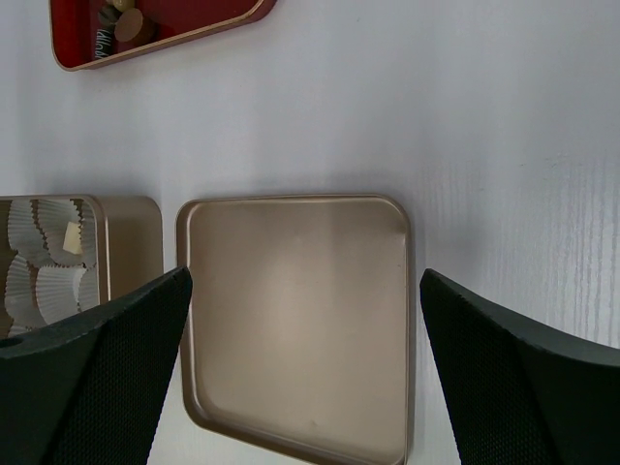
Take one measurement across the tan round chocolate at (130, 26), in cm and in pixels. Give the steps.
Physical span ≈ 3.1 cm
Opposite edges: (119, 20), (151, 38)
Span in the image = √((151 − 119)² + (38 − 20)²) = 37 px
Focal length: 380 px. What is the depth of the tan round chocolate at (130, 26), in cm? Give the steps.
Depth = focal length × physical span ÷ span in the image = 380 × 3.1 ÷ 37 = 31.8 cm
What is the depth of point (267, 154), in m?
0.276
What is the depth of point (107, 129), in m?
0.351
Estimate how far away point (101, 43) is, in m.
0.332
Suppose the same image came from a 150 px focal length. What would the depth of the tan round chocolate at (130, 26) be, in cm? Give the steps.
Depth = focal length × physical span ÷ span in the image = 150 × 3.1 ÷ 37 = 12.6 cm
